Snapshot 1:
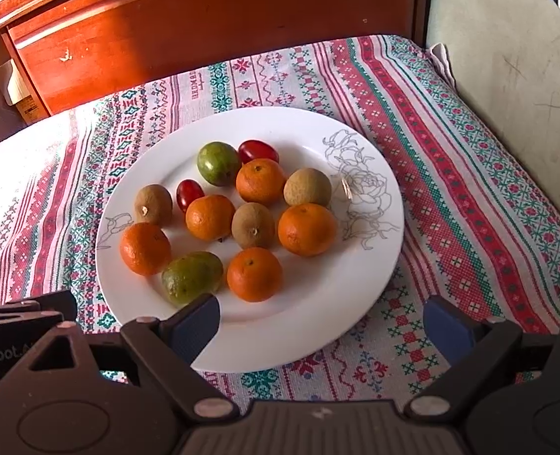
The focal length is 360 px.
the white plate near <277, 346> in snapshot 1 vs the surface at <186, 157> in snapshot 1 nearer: the white plate near <277, 346> in snapshot 1
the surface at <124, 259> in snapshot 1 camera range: 21.4 cm
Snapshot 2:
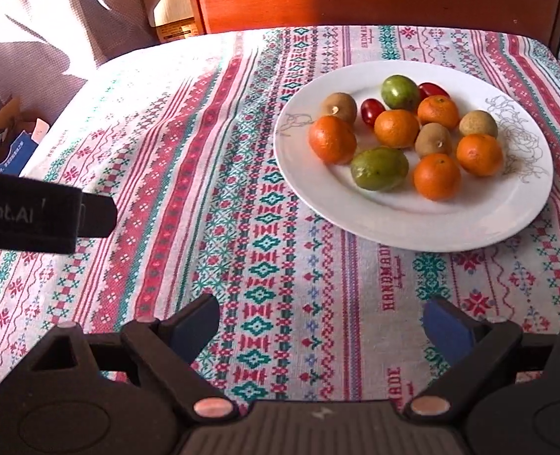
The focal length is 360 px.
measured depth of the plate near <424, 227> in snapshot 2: 19.8 cm
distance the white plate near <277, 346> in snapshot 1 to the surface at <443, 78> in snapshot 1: 30.8 cm
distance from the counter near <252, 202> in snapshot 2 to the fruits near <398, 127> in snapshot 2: 10.9 cm
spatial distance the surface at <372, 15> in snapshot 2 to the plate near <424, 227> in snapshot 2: 28.6 cm
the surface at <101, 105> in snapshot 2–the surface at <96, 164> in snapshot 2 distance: 11.1 cm
